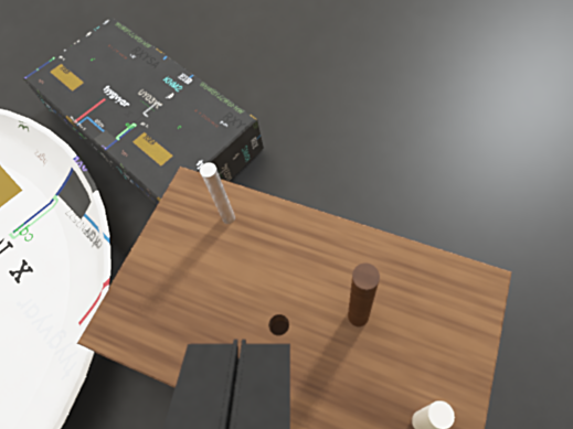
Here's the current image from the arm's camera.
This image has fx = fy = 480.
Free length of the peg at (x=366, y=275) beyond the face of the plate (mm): 42 millimeters
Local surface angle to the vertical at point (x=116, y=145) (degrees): 90 deg
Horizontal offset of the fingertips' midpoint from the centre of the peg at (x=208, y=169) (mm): 65 millimeters
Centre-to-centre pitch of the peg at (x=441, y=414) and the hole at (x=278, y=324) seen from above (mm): 53 millimeters
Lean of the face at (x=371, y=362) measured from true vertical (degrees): 90 deg
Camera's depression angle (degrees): 64 deg
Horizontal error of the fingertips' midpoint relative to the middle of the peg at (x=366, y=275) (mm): 37 millimeters
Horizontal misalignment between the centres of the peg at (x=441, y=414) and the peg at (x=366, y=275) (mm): 37 millimeters
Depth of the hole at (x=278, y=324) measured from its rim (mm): 10 millimeters
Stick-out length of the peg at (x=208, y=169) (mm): 36 millimeters
